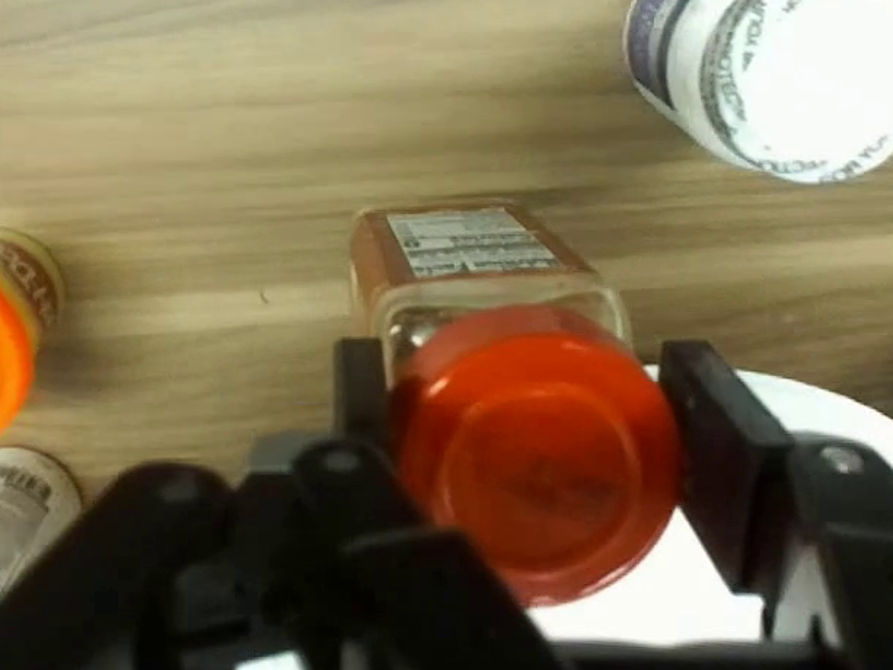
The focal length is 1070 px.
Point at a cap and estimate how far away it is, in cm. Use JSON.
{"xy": [532, 411], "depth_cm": 15.0}
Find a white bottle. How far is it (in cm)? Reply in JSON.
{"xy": [8, 506], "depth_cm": 30.2}
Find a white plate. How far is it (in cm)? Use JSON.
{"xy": [667, 605], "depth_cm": 32.8}
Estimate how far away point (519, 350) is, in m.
0.151
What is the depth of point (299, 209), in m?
0.299
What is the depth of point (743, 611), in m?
0.325
